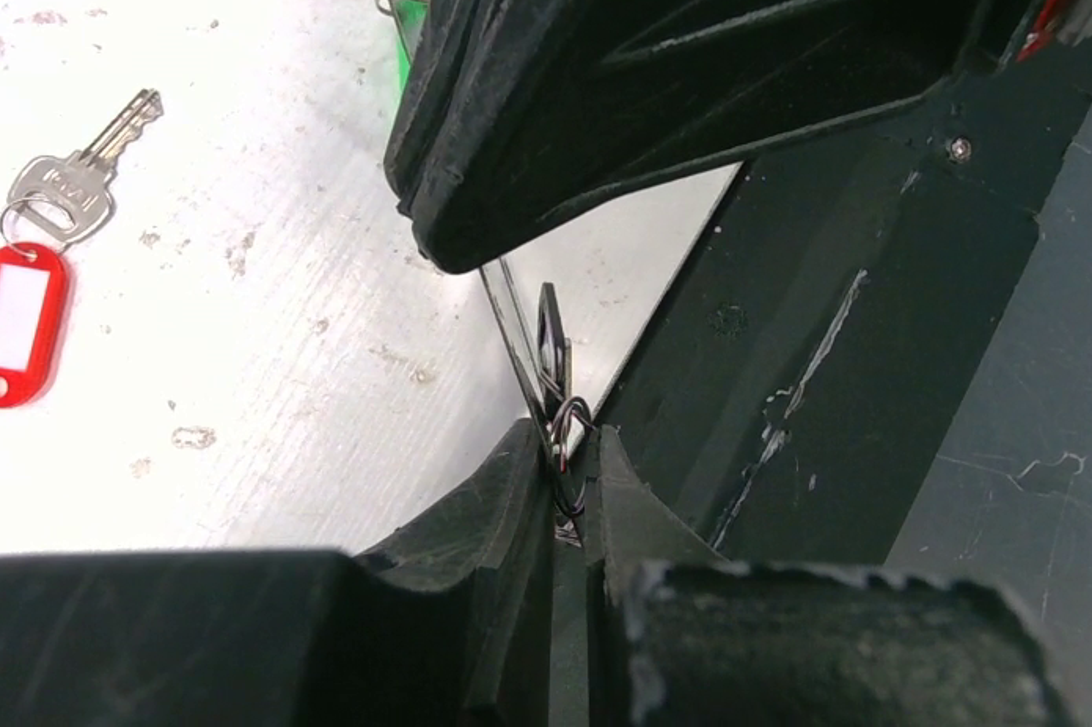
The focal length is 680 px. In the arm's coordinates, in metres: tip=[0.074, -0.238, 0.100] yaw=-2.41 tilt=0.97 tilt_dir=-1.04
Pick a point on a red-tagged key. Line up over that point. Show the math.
Red-tagged key: at (25, 283)
Spot straight below the gripper: (505, 420)
Gap right in the image ≈ -0.142 m
Gap up in the image ≈ 0.040 m
Image right, in the arm's axes = (cos(yaw), sin(yaw)) = (cos(-2.41), sin(-2.41)) = (-0.744, -0.668)
Image up, in the arm's axes = (-sin(yaw), cos(yaw)) = (0.668, -0.744)
Move = gap right · image right + gap up · image up = -0.142 · (-0.744, -0.668) + 0.040 · (0.668, -0.744) = (0.132, 0.065) m
New position = tip + move = (0.074, -0.238) + (0.132, 0.065) = (0.206, -0.173) m
Distance to move = √(0.132² + 0.065²) = 0.147 m
Lined up already (within 0.02 m)? 0.147 ≥ 0.02, so no
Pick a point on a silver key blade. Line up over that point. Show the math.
Silver key blade: at (140, 110)
Spot straight below the gripper: (505, 420)
Gap right in the image ≈ -0.115 m
Gap up in the image ≈ 0.095 m
Image right, in the arm's axes = (cos(yaw), sin(yaw)) = (cos(-2.41), sin(-2.41)) = (-0.744, -0.668)
Image up, in the arm's axes = (-sin(yaw), cos(yaw)) = (0.668, -0.744)
Move = gap right · image right + gap up · image up = -0.115 · (-0.744, -0.668) + 0.095 · (0.668, -0.744) = (0.149, 0.006) m
New position = tip + move = (0.074, -0.238) + (0.149, 0.006) = (0.223, -0.232) m
Distance to move = √(0.149² + 0.006²) = 0.149 m
Lined up already (within 0.02 m)? 0.149 ≥ 0.02, so no
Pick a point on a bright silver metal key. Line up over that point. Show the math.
Bright silver metal key: at (66, 181)
Spot straight below the gripper: (505, 420)
Gap right in the image ≈ -0.134 m
Gap up in the image ≈ 0.072 m
Image right, in the arm's axes = (cos(yaw), sin(yaw)) = (cos(-2.41), sin(-2.41)) = (-0.744, -0.668)
Image up, in the arm's axes = (-sin(yaw), cos(yaw)) = (0.668, -0.744)
Move = gap right · image right + gap up · image up = -0.134 · (-0.744, -0.668) + 0.072 · (0.668, -0.744) = (0.148, 0.036) m
New position = tip + move = (0.074, -0.238) + (0.148, 0.036) = (0.222, -0.202) m
Distance to move = √(0.148² + 0.036²) = 0.152 m
Lined up already (within 0.02 m)? 0.152 ≥ 0.02, so no
